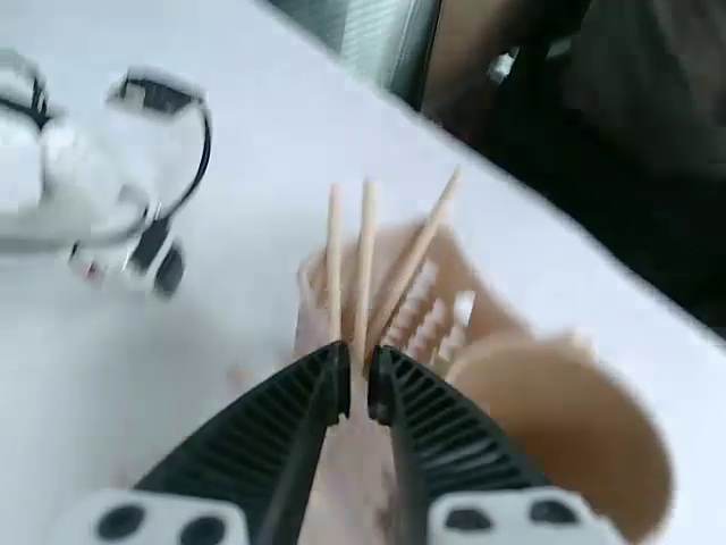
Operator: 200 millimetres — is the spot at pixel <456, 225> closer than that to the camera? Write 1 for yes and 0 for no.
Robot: 0
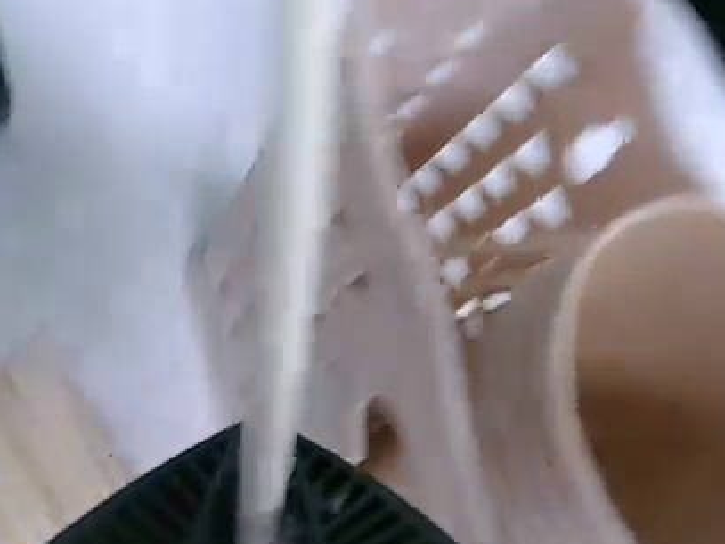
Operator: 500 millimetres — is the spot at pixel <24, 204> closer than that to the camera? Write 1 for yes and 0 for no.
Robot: 1
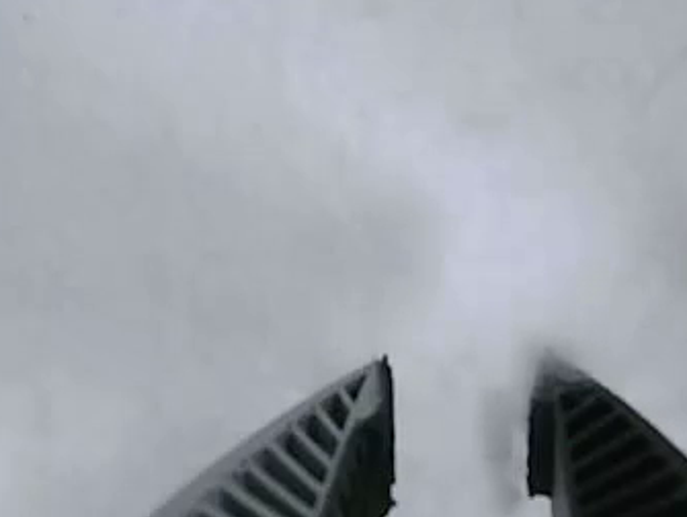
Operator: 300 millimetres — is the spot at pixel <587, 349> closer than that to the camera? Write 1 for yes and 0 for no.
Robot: 1
